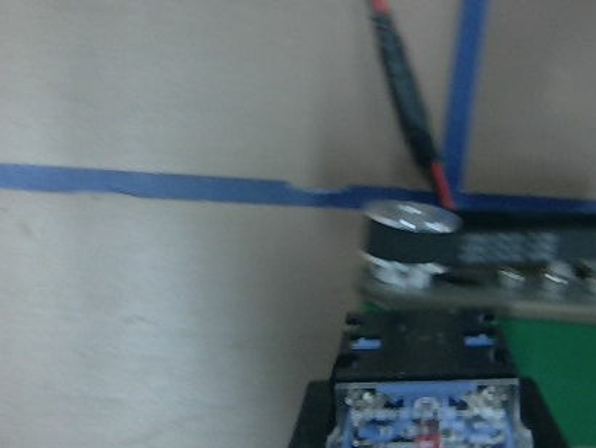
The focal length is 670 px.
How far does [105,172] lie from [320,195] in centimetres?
8.1

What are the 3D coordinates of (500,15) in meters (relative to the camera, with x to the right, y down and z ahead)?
(0.074, -0.076, 0.237)

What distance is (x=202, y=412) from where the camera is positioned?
284 mm

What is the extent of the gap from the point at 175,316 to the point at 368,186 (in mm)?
92

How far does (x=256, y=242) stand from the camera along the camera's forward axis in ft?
0.868

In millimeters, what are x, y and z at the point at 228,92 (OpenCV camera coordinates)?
(-26, -49, 251)

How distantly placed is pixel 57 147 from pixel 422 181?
137 millimetres

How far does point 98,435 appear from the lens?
287mm

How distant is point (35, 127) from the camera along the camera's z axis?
257 millimetres

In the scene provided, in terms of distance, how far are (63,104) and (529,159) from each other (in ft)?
0.577

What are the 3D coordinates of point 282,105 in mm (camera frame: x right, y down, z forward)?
(-6, -44, 251)

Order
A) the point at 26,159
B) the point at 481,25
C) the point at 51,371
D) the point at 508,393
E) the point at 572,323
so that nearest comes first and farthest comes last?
the point at 508,393, the point at 572,323, the point at 481,25, the point at 26,159, the point at 51,371

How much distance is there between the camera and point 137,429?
0.940ft

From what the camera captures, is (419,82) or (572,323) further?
(419,82)

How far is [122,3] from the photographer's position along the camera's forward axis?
24.4cm

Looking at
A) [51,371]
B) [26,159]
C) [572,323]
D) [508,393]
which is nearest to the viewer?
[508,393]

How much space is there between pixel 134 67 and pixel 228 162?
0.048m

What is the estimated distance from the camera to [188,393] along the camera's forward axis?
282mm

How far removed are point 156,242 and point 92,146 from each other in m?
0.043

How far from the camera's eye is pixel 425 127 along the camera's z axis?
249mm

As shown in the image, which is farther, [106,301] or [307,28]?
[106,301]

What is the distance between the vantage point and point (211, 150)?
0.256 m

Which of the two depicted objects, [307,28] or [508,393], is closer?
[508,393]
